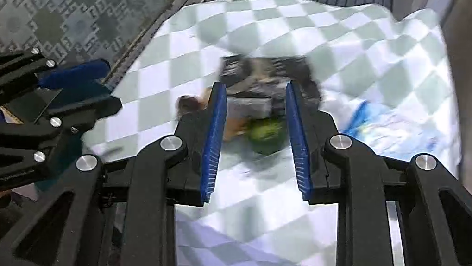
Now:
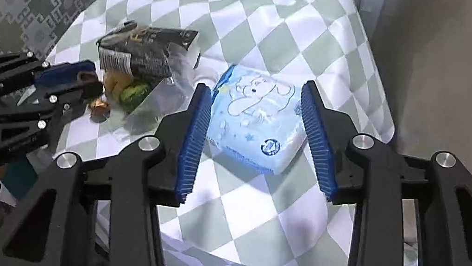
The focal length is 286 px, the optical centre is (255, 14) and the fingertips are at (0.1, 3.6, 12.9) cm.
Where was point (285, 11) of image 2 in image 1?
[395, 47]
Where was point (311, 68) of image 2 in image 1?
[424, 106]
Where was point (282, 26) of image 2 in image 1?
[399, 63]
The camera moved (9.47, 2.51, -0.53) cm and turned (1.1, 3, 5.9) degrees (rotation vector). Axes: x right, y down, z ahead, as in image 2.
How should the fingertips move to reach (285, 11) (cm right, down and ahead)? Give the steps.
Match in image 1: (395, 47)
Lens distortion: too large to triangulate
Estimated depth ≈ 24.7 cm
Right of the camera = (x − centre x) × depth ÷ focal length = (285 − 255) × 24.7 ÷ 286 = 2.6 cm
Down from the camera = (y − centre y) × depth ÷ focal length = (11 − 14) × 24.7 ÷ 286 = -0.3 cm
Offset = (right, down, depth) − fingertips = (2.6, -0.3, 24.7) − (0.1, 3.6, 12.9) = (2.5, -3.9, 11.8) cm
If I closed now, would that point be between the fingertips? no
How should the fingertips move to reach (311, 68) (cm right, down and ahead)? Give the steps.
Match in image 1: (424, 106)
Lens distortion: too large to triangulate
Estimated depth ≈ 20.7 cm
Right of the camera = (x − centre x) × depth ÷ focal length = (311 − 255) × 20.7 ÷ 286 = 4.1 cm
Down from the camera = (y − centre y) × depth ÷ focal length = (68 − 14) × 20.7 ÷ 286 = 3.9 cm
Offset = (right, down, depth) − fingertips = (4.1, 3.9, 20.7) − (0.1, 3.6, 12.9) = (4.0, 0.3, 7.8) cm
If I closed now, would that point be between the fingertips? no
